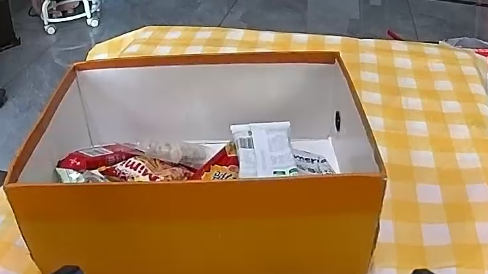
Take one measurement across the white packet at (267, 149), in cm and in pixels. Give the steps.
Physical size ~ 5.4 cm
Edges: (237, 153), (291, 147)
Size in the image = sqrt((291 - 237)**2 + (153 - 147)**2) = 54 px
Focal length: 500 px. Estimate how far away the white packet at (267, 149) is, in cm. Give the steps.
Depth = focal length * physical size / size in the image = 500 * 5.4 / 54 = 50.0 cm
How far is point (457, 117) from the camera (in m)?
0.621
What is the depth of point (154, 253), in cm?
39.0
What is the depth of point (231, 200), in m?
0.358
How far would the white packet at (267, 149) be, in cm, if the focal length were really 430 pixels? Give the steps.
Depth = focal length * physical size / size in the image = 430 * 5.4 / 54 = 43.0 cm
